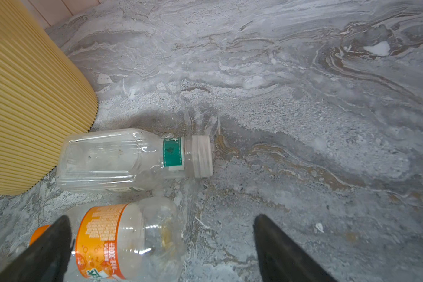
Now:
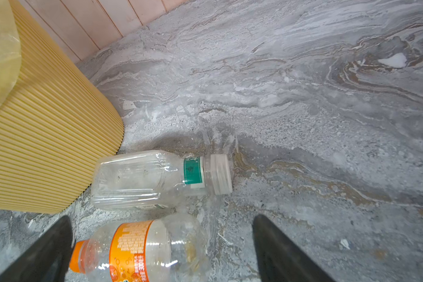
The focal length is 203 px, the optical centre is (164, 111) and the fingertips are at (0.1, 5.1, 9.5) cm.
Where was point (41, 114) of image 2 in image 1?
out of view
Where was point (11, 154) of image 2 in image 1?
out of view
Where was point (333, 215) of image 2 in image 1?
[310, 199]
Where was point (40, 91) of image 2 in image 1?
out of view
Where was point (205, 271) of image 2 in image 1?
[180, 256]
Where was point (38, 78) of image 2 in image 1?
out of view
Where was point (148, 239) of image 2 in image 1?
[120, 224]
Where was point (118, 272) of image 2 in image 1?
[86, 261]
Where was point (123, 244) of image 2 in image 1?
[92, 230]
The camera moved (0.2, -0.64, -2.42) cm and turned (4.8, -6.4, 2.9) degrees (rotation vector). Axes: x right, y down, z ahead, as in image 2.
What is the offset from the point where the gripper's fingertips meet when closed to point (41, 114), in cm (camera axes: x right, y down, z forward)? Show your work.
Same point in image 1: out of view, so can't triangulate
Depth ≈ 22.6 cm
Right of the camera = (x − centre x) × depth / focal length = (41 − 164) × 22.6 / 203 = -13.7 cm
Down from the camera = (y − centre y) × depth / focal length = (114 − 111) × 22.6 / 203 = 0.3 cm
Offset = (right, down, depth) − fingertips = (-13.7, 0.3, 22.6) − (0.1, 5.1, 9.5) = (-13.8, -4.8, 13.1) cm
Between the fingers? no
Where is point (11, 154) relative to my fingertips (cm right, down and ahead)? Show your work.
Same point in image 1: out of view, so can't triangulate
Depth ≈ 22.7 cm
Right of the camera ≈ -17.1 cm
Down from the camera ≈ 4.5 cm
Offset = (right, down, depth) − fingertips = (-17.1, 4.5, 22.7) − (0.1, 5.1, 9.5) = (-17.2, -0.6, 13.2) cm
Between the fingers? no
